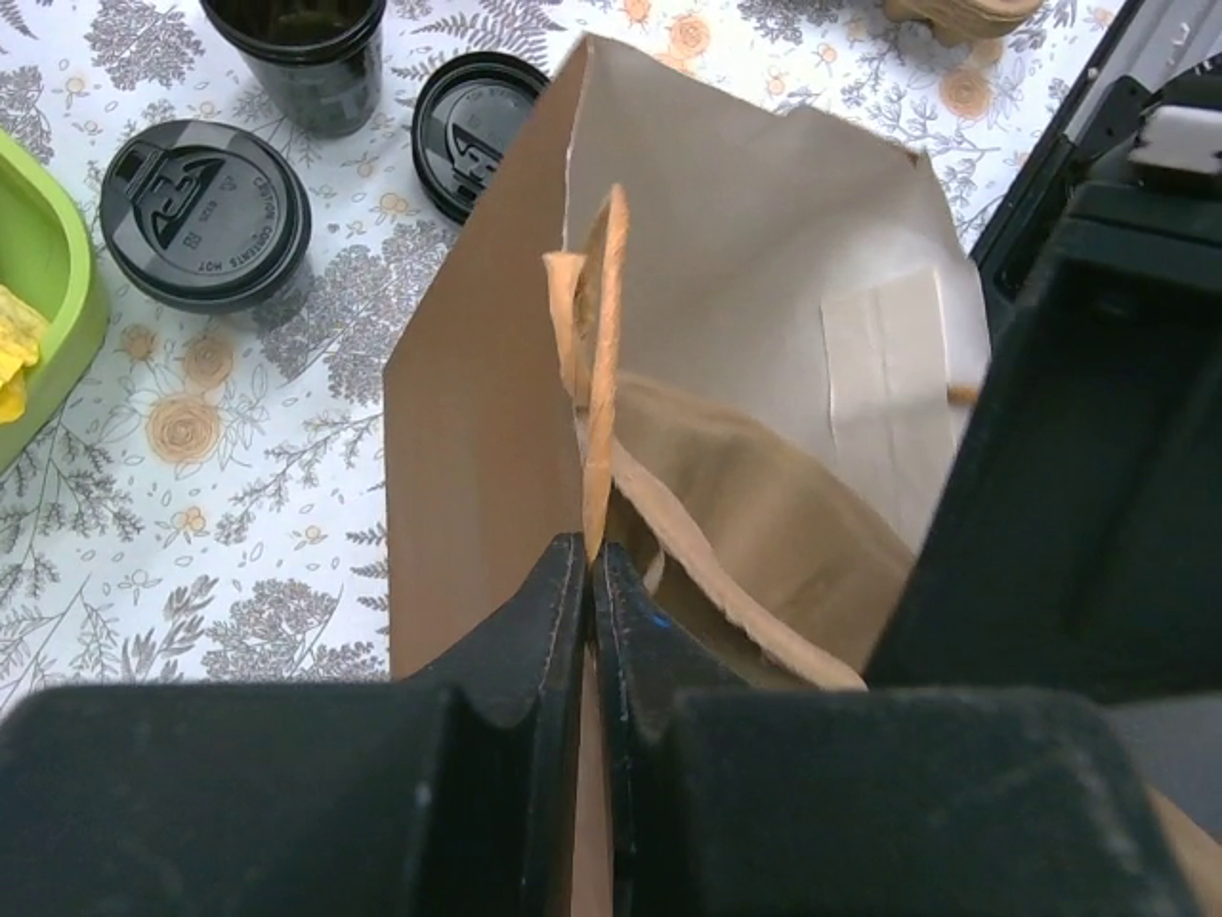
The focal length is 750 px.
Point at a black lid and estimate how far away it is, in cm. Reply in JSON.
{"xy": [472, 106], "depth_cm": 42.5}
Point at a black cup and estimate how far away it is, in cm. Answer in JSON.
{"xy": [312, 52], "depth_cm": 34.9}
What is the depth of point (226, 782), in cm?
3.1
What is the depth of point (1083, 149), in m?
0.528
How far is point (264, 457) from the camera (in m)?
0.427
